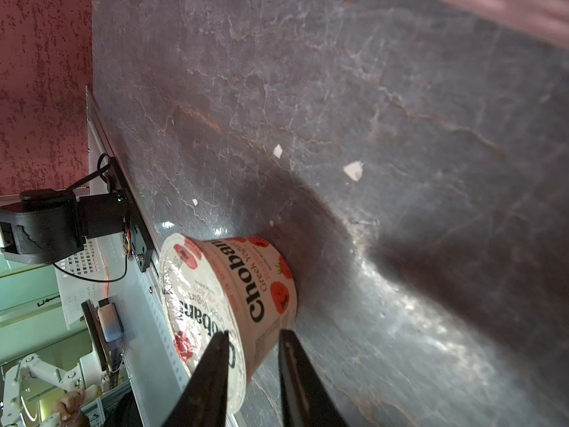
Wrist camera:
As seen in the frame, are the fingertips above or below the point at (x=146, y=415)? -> above
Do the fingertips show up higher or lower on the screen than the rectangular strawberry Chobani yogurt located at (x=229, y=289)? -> lower
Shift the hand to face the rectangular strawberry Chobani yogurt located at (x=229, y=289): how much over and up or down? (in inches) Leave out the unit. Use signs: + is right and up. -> -0.4, 0.3
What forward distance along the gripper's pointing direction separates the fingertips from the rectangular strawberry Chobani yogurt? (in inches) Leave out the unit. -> 0.8
